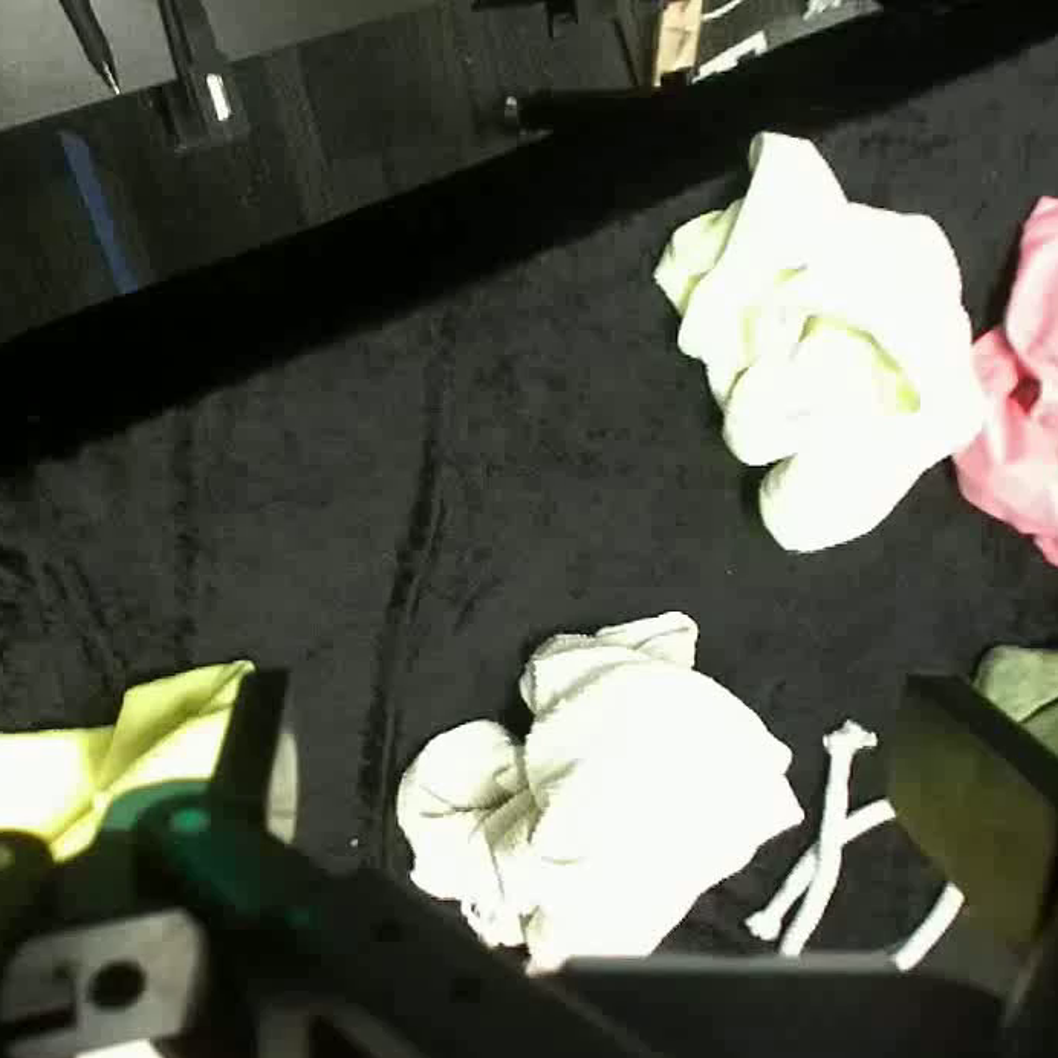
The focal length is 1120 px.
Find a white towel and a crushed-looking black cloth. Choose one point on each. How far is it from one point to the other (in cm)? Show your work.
White towel: pixel (575, 830), depth ≈ 55.8 cm
Crushed-looking black cloth: pixel (433, 483), depth ≈ 59.0 cm
Gap across the image ≈ 18.8 cm
Depth gap = 59.0 − 55.8 = 3.2 cm
Total distance = √(gap across the image² + depth gap²) = √(18.8² + 3.2²) = 19.1 cm
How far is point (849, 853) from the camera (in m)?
0.784
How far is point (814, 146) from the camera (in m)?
0.578
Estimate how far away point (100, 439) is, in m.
0.531
